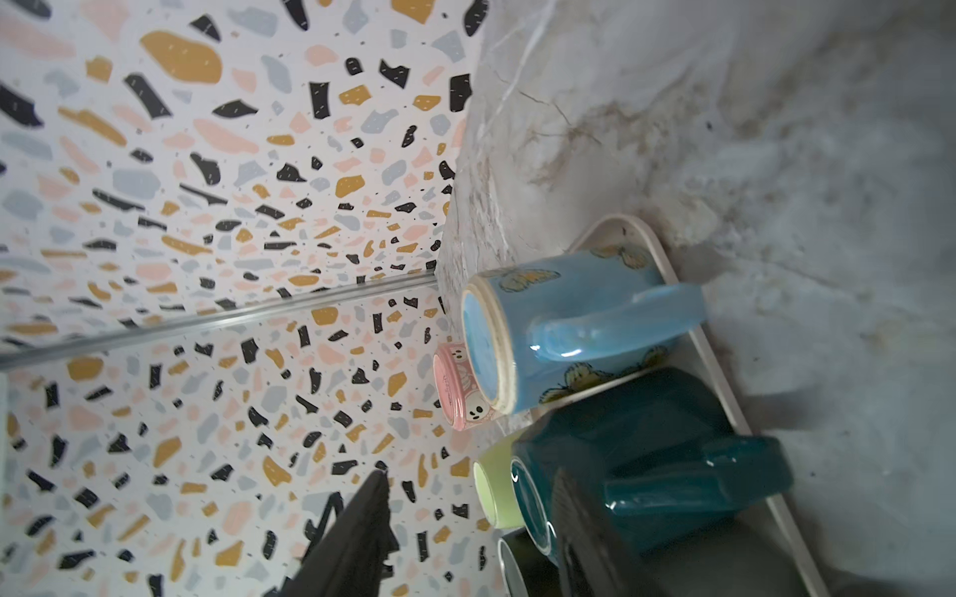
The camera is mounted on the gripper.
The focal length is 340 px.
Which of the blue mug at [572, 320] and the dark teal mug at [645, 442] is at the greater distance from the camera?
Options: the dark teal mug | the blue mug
the dark teal mug
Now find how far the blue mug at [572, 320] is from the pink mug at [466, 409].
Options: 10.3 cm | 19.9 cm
19.9 cm
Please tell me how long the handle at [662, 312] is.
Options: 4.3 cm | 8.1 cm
8.1 cm
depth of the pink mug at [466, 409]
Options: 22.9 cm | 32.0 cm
32.0 cm
